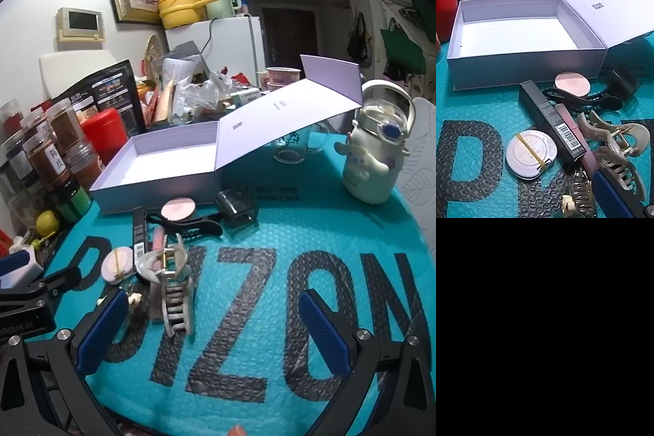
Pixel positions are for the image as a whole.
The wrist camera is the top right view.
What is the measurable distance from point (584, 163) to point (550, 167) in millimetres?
37

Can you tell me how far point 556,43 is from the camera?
360mm

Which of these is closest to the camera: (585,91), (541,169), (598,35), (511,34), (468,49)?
(541,169)

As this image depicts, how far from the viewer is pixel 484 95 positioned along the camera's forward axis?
0.862ft

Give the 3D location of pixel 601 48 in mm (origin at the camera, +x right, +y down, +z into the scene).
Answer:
(87, -89, 279)

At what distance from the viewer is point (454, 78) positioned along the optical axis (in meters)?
0.246

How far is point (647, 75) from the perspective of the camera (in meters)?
0.343

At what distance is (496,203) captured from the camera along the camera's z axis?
0.175 m

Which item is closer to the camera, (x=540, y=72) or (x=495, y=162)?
(x=495, y=162)

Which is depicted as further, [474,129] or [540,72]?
[540,72]

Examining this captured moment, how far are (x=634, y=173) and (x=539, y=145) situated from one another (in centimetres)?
11.1

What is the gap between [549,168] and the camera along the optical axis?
0.685ft

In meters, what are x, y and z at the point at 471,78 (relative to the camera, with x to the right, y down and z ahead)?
(-0.099, -0.042, 0.251)

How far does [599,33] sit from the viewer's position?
0.288 metres

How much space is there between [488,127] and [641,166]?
19.9 centimetres

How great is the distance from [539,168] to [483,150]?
2.62 inches

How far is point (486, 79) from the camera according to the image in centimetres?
26.0

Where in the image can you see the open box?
(525, 60)
